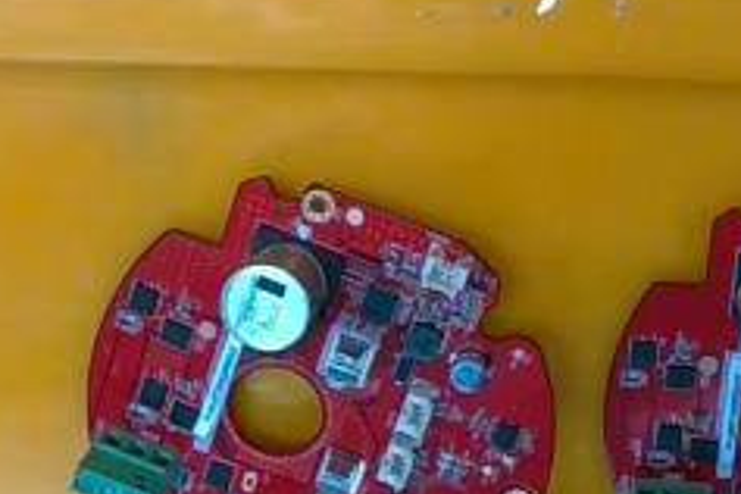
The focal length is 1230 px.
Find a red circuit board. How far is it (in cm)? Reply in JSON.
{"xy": [479, 473], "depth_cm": 23.9}
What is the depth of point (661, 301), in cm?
24.1
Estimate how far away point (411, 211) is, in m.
0.233
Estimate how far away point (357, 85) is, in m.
0.224
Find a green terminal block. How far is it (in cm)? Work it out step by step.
Pixel: (120, 473)
Edge pixels: (84, 457), (169, 489)
Size in the image = sqrt((169 - 84)**2 + (489 - 457)**2) = 91 px
Physical size ~ 1.7 cm
Distance = focal length * physical size / size in the image = 1230 * 1.7 / 91 = 23.0 cm
